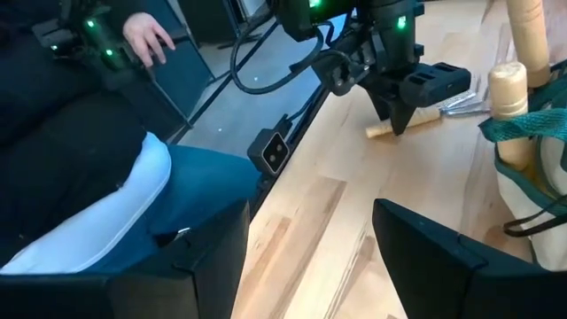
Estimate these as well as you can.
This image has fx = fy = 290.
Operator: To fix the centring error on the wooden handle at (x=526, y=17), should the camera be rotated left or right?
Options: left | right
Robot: right
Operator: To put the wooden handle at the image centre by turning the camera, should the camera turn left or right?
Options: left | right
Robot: right
